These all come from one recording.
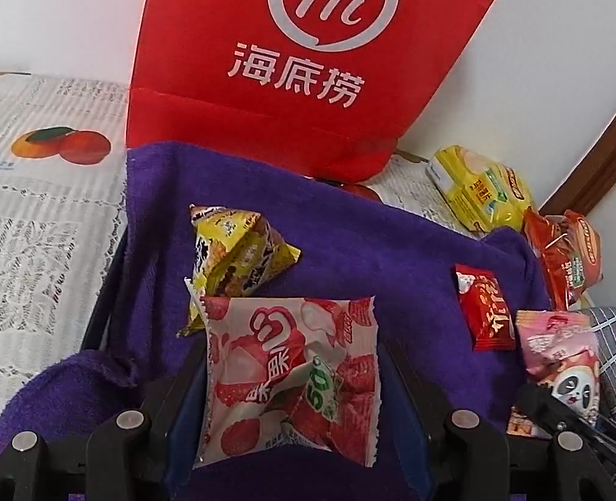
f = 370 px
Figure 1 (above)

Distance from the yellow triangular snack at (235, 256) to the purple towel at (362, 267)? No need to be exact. They're about 12 cm apart.
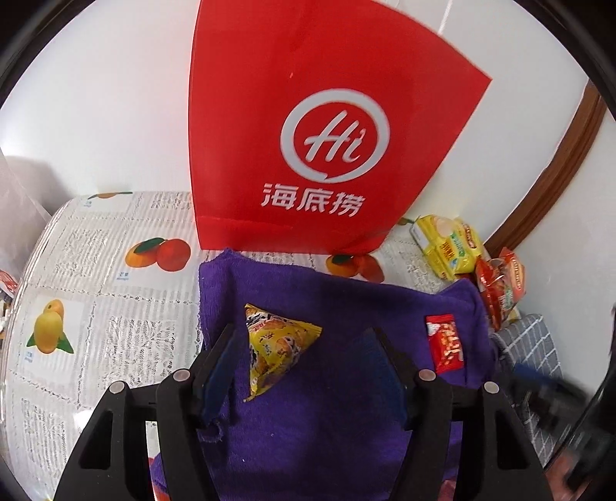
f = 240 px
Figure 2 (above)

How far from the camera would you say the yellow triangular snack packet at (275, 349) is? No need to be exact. Roughly 16 cm.
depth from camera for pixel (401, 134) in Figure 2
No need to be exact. Looks like 16 cm.
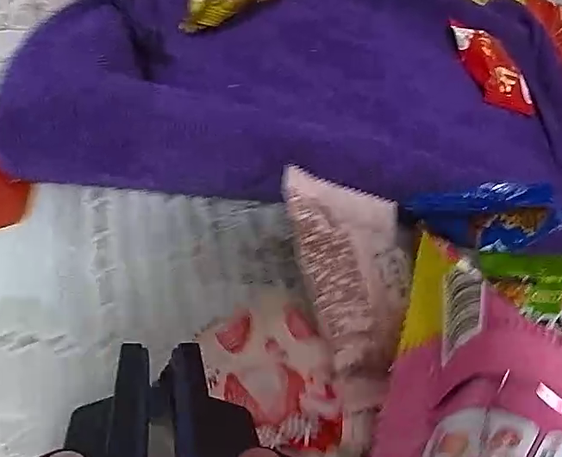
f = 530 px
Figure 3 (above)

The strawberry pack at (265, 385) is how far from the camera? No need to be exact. Roughly 14 cm.
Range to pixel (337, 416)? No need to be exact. It's about 14 cm away.
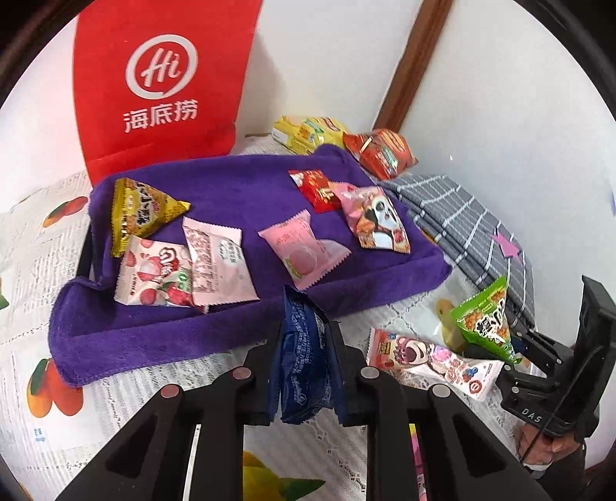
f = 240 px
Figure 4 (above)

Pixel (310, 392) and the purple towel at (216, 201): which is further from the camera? The purple towel at (216, 201), I'd say.
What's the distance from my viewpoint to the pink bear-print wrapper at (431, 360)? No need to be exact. Looks like 15 cm.
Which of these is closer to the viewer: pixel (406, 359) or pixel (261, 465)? Pixel (261, 465) is in front.
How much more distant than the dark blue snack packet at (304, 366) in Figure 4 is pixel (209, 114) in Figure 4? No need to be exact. Something like 15 cm.
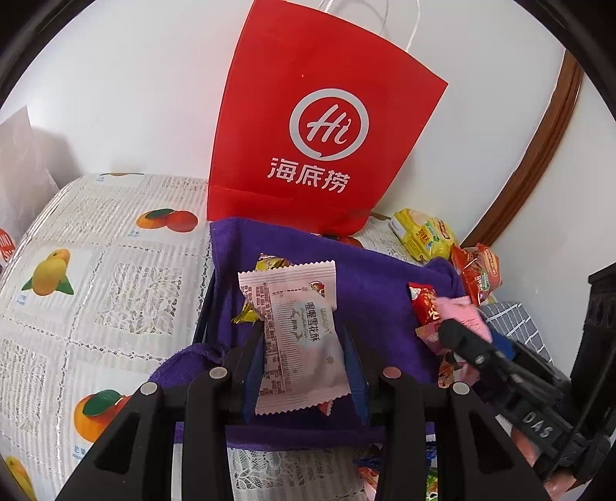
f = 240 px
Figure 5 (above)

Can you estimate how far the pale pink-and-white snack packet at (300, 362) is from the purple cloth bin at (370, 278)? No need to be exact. Estimated: 21 cm.
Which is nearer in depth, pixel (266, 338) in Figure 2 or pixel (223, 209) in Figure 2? Pixel (266, 338) in Figure 2 is in front.
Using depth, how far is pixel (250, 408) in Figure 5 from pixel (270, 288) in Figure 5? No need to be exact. Approximately 6 cm.
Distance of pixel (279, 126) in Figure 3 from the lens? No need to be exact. Around 17 cm.
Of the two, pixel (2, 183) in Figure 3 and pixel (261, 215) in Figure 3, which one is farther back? It's pixel (261, 215) in Figure 3.
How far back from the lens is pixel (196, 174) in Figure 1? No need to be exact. Close to 22 cm.
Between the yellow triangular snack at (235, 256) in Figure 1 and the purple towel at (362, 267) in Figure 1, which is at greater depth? The purple towel, I'd say.
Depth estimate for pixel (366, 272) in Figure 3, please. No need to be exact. About 16 cm from the camera.
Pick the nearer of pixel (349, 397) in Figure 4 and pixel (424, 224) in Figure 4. Pixel (349, 397) in Figure 4 is closer.
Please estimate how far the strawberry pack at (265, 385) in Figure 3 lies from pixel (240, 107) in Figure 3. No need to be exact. Estimated: 9 cm.
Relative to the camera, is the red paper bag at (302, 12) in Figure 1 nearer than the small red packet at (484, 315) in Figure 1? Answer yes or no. yes
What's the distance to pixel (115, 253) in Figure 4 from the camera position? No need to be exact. Estimated at 16 cm.
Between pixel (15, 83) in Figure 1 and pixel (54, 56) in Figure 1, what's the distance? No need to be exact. The distance is about 5 cm.
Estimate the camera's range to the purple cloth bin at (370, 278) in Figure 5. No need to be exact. Looks like 29 cm.
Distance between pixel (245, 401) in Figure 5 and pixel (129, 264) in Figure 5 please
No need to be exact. About 21 cm, straight-line.
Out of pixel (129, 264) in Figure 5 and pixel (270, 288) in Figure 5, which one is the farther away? Pixel (129, 264) in Figure 5, I'd say.
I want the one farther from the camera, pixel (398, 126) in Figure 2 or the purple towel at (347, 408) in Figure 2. I'd go with the purple towel at (347, 408) in Figure 2.
